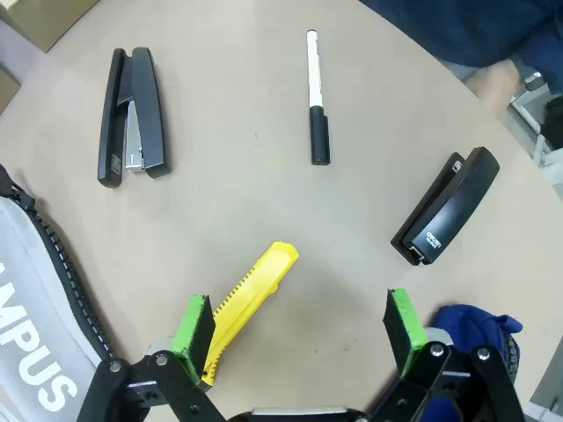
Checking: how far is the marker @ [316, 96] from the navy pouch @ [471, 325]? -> 24.4 centimeters
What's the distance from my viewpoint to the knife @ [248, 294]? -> 23.4 centimeters
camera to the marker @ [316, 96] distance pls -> 26.5 centimeters
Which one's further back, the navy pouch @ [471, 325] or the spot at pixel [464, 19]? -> the spot at pixel [464, 19]
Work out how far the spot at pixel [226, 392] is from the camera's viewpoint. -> 23.0 centimeters
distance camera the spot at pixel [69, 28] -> 24.5 centimeters
